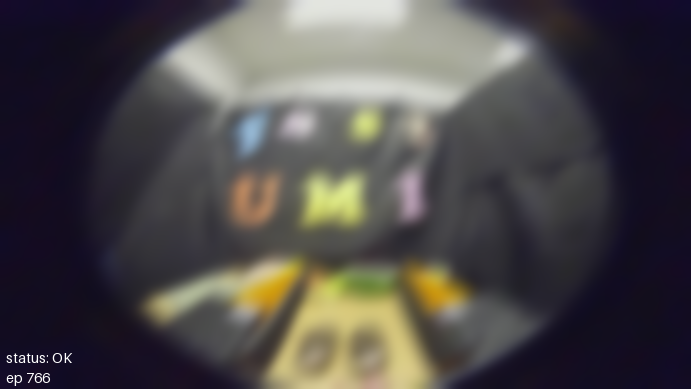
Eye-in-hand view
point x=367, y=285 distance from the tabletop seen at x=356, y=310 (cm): 15.4
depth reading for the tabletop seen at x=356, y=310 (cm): 49.3
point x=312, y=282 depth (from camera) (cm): 60.7
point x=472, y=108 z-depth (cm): 84.7
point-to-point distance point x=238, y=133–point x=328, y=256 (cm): 116.9
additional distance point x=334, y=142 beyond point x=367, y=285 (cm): 41.8
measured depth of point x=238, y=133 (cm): 103.0
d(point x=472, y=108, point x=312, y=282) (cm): 149.5
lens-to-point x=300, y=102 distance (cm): 109.8
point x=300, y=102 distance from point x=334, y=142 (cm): 51.3
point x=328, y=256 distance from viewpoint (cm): 92.7
